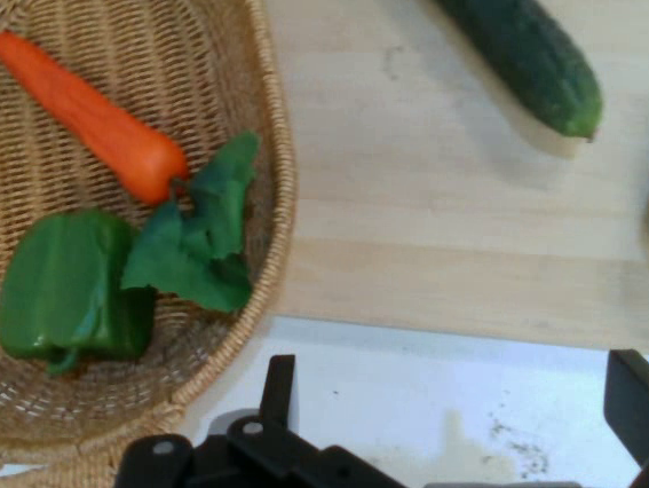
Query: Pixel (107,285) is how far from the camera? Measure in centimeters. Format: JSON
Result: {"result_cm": 35.4}
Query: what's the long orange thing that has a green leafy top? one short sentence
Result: It's a carrot, possibly a toy one.
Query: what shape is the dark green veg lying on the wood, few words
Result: long cylinder, rounded end
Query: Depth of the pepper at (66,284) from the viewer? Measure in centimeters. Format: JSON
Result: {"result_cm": 35.5}
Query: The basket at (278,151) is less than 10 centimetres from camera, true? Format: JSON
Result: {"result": false}
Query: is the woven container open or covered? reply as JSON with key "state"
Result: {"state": "open"}
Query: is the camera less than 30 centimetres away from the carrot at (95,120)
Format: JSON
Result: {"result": false}
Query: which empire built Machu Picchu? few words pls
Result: the Inca Empire
